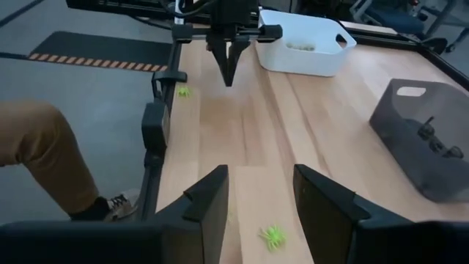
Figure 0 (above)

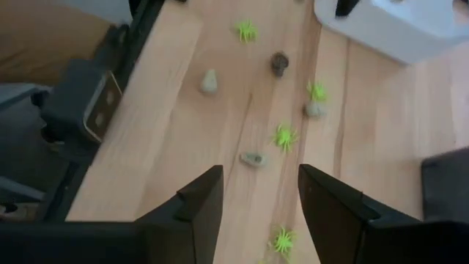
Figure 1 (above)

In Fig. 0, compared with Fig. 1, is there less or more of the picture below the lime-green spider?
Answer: Less
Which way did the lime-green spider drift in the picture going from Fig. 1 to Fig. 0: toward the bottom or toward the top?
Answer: Toward the bottom
